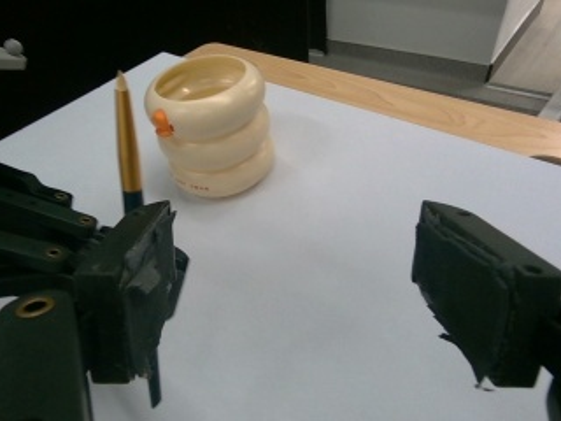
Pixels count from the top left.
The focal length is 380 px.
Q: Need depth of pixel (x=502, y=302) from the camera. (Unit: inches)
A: 2.9 in
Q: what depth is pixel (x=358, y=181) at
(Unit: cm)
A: 34.6 cm
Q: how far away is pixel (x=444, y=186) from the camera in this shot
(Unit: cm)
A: 33.1 cm
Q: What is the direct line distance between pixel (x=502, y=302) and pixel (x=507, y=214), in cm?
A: 26.6 cm
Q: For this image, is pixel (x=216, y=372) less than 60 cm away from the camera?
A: yes
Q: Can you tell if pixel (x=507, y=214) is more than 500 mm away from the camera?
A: no
